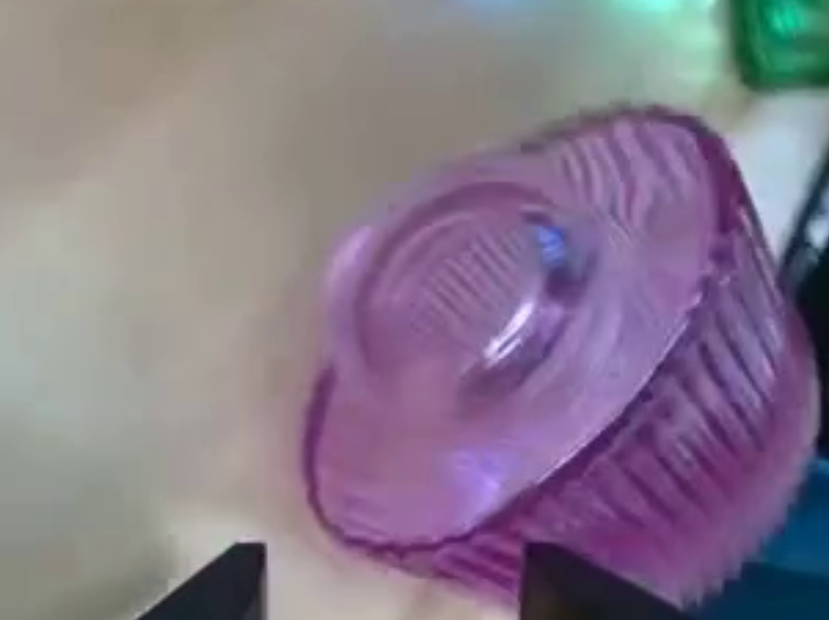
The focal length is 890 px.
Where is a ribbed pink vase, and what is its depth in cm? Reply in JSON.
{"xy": [565, 398], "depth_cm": 11.7}
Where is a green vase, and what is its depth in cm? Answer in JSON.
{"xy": [805, 45], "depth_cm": 24.2}
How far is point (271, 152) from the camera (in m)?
0.109
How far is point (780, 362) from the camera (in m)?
0.124
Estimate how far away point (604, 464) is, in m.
0.116
